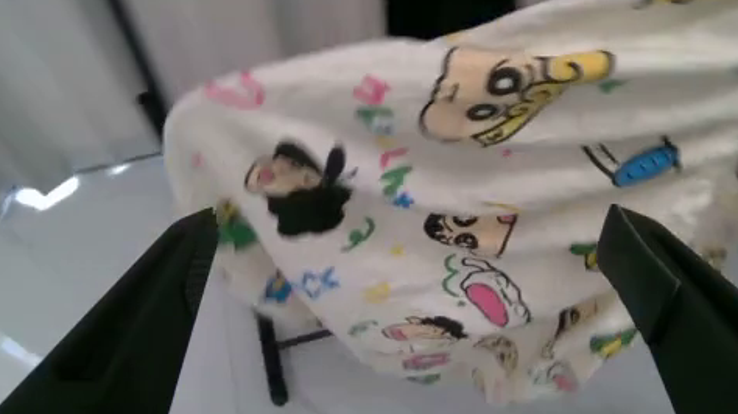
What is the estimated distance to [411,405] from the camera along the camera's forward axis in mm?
1143

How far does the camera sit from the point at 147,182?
1550mm

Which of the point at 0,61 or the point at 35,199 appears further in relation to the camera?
the point at 35,199

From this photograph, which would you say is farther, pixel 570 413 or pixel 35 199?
pixel 35 199

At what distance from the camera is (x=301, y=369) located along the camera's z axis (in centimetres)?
119.8

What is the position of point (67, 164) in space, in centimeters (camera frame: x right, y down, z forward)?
(-90.9, -12.8, 152.2)

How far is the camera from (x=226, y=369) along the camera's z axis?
1.199m

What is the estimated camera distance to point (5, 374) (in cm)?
119.2

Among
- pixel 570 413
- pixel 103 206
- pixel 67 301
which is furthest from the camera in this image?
pixel 103 206

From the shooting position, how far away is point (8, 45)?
1201mm

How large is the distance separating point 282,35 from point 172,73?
12.88 inches

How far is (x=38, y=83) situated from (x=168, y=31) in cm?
36.3

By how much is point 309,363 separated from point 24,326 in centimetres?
74.6

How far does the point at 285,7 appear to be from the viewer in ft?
4.328

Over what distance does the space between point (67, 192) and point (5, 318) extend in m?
0.414

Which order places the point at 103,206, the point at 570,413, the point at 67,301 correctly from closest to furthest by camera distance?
the point at 570,413 < the point at 67,301 < the point at 103,206

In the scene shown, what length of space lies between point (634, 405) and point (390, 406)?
56.9 centimetres

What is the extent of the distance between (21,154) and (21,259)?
290 millimetres

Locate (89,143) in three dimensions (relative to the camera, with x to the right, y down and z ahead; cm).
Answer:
(-82.6, -18.5, 149.6)

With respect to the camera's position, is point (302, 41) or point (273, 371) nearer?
point (273, 371)

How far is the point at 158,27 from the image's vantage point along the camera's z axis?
4.228 ft

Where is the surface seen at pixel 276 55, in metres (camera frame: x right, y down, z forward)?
(-0.256, -0.420, 1.426)

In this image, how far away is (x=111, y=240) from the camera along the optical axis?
142.3 centimetres
